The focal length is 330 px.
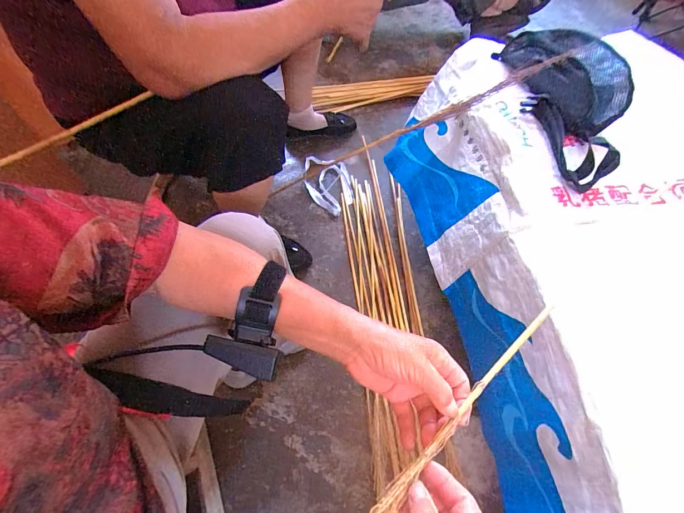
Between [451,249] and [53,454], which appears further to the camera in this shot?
[451,249]

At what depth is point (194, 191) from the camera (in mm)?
600

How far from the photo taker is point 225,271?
29.1 centimetres

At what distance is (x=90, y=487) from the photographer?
0.215m

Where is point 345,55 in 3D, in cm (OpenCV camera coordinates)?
(1.2, -68.6, 112.8)

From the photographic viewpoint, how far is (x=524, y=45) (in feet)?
2.179

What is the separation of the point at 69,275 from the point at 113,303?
5.2 centimetres

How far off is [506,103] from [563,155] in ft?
0.454

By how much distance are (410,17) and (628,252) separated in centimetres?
140.9

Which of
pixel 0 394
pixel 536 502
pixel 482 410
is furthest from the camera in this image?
pixel 482 410

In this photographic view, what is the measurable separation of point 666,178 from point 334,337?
590mm

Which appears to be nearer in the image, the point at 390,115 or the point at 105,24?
the point at 105,24

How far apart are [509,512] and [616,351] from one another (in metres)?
0.270

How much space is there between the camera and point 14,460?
0.515 ft

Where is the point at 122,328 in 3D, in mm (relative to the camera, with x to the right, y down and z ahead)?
(-224, 74, 337)

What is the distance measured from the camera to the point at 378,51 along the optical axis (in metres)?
1.358

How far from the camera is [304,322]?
0.300m

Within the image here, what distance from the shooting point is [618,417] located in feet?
1.165

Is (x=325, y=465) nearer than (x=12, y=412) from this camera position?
No

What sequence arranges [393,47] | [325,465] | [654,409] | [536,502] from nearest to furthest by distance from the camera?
1. [654,409]
2. [536,502]
3. [325,465]
4. [393,47]

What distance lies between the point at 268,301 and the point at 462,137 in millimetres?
548

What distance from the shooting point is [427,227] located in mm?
710

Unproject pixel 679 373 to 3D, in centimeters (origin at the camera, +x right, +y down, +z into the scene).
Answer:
(38.4, 13.3, 37.6)
